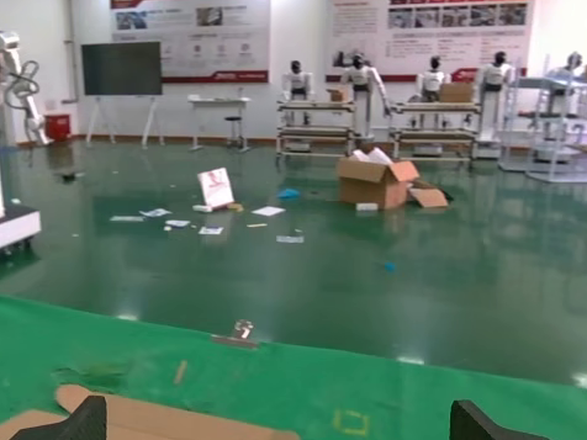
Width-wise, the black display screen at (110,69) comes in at 31.8 inches.
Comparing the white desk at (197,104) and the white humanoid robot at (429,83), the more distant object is the white desk.
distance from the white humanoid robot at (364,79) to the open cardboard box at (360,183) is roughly 122.6 inches
